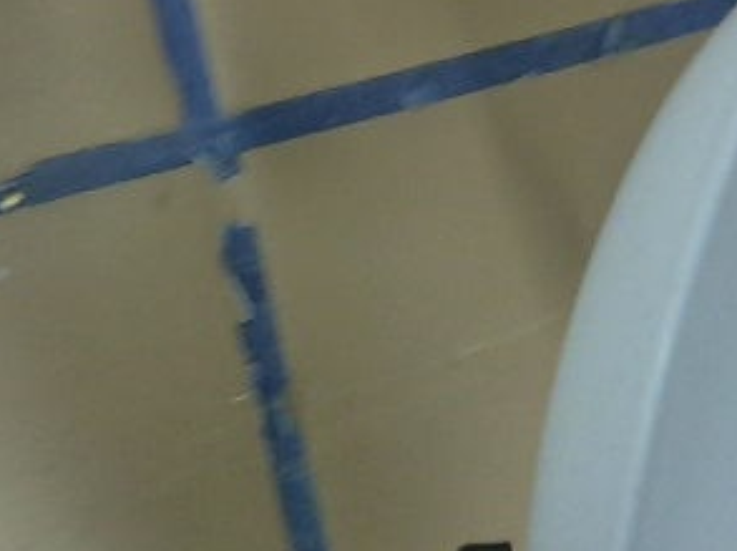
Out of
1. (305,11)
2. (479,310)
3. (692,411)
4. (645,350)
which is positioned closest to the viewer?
(645,350)

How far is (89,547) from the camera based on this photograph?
1.001 ft

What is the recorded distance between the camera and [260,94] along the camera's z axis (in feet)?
0.94

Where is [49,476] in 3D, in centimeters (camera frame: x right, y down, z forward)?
(-7.9, 5.0, 29.9)

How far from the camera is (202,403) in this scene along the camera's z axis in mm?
301

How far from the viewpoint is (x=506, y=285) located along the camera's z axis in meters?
0.31

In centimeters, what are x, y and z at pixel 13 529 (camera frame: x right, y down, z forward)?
(-8.8, 6.3, 30.0)

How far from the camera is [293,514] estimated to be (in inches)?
12.32

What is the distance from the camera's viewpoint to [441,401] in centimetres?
31.3

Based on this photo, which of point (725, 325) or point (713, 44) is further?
point (725, 325)

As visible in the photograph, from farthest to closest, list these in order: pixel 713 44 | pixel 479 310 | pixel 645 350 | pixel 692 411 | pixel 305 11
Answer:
1. pixel 479 310
2. pixel 305 11
3. pixel 692 411
4. pixel 713 44
5. pixel 645 350

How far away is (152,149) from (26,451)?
8.1 cm

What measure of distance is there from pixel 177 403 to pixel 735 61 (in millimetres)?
186

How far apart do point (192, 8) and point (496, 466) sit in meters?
0.14

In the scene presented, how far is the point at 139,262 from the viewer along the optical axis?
290 mm

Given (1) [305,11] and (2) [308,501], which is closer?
(1) [305,11]

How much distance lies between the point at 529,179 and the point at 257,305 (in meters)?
0.08

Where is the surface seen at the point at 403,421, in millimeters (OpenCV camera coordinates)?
(9, 39, 312)

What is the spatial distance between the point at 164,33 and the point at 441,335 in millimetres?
104

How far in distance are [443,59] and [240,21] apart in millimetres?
51

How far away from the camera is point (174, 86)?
0.923 ft

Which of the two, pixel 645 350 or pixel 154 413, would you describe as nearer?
pixel 645 350

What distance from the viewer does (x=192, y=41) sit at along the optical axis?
0.917 ft
